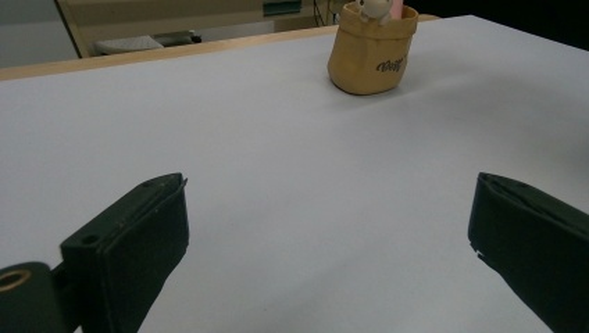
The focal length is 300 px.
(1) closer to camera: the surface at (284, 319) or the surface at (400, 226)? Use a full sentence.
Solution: Between the surface at (400, 226) and the surface at (284, 319), the nearer to the camera turns out to be the surface at (284, 319).
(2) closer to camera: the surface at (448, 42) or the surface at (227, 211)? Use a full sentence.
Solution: Between the surface at (227, 211) and the surface at (448, 42), the nearer to the camera turns out to be the surface at (227, 211).
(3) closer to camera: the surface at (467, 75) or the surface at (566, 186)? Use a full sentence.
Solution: Between the surface at (566, 186) and the surface at (467, 75), the nearer to the camera turns out to be the surface at (566, 186).
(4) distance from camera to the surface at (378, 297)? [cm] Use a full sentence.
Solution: The image puts the surface at (378, 297) at a depth of 16 cm.
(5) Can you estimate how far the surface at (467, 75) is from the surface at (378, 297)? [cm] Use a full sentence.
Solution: distance from the surface at (378, 297) to the surface at (467, 75) is roughly 34 cm
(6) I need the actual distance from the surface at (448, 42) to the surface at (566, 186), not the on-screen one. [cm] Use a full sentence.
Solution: From the surface at (448, 42) to the surface at (566, 186) it is 33 cm.
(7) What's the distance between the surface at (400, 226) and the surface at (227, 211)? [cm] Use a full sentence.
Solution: The surface at (400, 226) and the surface at (227, 211) are 11 cm apart.
